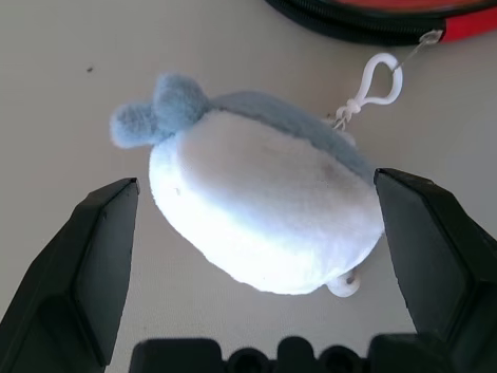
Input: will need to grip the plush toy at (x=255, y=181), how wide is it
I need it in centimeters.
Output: 6.0
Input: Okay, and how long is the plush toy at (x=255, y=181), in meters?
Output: 0.095
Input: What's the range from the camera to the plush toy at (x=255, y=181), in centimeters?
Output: 13.0
